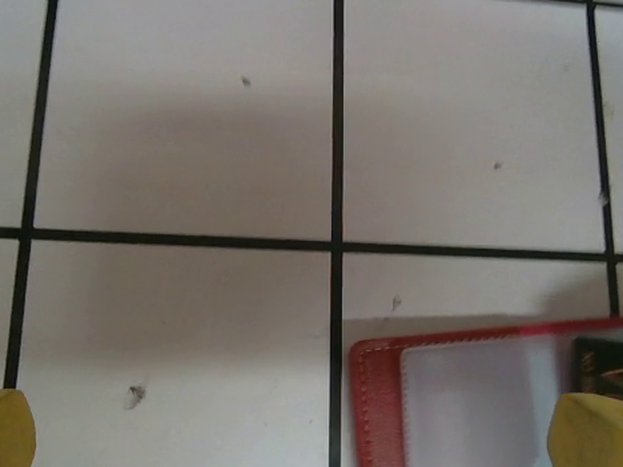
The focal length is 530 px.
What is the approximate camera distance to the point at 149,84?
175mm

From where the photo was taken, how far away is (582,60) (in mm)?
204

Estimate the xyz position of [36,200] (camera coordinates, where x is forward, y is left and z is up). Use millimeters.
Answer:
(163, 88, 11)

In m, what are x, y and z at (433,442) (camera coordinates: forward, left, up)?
(0.171, -0.039, -0.067)

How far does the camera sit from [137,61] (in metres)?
0.175

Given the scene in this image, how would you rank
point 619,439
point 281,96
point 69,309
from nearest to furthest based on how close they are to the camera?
point 619,439
point 69,309
point 281,96

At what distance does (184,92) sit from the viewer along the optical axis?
176mm

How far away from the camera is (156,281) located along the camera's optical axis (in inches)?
6.51

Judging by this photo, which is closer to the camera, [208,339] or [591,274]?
[208,339]

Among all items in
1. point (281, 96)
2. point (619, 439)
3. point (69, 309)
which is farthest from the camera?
point (281, 96)

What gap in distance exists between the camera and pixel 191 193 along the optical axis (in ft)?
0.562

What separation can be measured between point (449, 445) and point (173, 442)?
0.286ft

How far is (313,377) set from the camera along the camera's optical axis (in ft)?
0.554

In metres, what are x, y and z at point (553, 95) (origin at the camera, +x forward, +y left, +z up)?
(0.199, -0.090, 0.052)

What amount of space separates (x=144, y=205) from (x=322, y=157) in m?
0.062

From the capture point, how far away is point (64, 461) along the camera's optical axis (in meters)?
0.153

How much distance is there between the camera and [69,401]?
15.6 cm

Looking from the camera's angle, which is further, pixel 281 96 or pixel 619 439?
pixel 281 96

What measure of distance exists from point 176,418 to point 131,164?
82 millimetres

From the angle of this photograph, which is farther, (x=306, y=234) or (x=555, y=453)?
(x=306, y=234)

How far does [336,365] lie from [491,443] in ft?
0.186

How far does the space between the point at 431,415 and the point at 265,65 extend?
130 millimetres

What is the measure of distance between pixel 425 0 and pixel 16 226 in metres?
0.164
